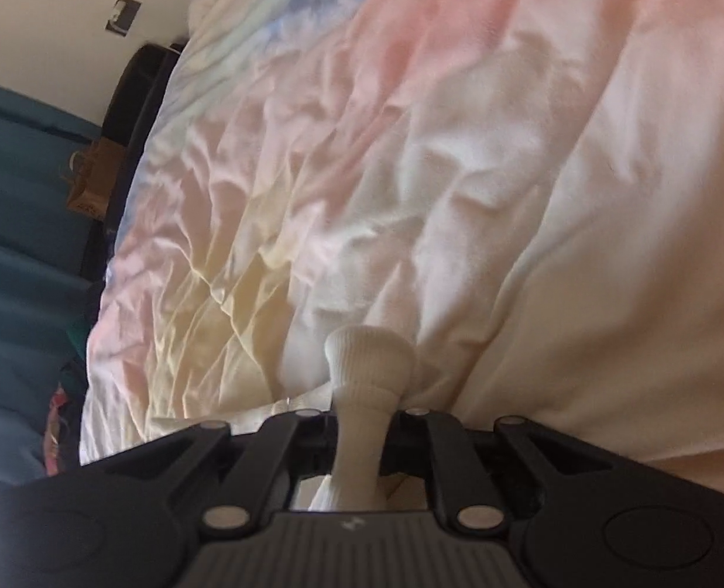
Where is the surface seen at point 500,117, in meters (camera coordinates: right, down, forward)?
(0.053, -0.067, 0.152)

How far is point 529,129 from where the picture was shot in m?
0.140

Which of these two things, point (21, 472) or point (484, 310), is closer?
point (484, 310)

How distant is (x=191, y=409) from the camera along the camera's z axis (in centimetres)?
29.3

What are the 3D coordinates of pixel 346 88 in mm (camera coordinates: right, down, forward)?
(-9, -127, 249)

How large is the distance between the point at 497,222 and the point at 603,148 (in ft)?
0.153

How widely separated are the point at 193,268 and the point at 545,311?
314 millimetres

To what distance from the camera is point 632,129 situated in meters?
0.107

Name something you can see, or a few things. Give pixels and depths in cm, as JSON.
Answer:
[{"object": "pastel bedsheet", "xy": [524, 161], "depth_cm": 14.1}]

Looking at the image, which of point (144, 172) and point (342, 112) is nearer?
point (342, 112)

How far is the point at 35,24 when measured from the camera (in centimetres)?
98.6

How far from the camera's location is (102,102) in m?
1.454

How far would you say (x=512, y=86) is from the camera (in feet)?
0.488

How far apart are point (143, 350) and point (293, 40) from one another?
1.080 ft

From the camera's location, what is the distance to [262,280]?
0.277 m

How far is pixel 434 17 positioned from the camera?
19.3cm

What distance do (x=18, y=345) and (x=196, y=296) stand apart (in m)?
1.424

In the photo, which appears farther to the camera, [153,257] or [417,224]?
[153,257]
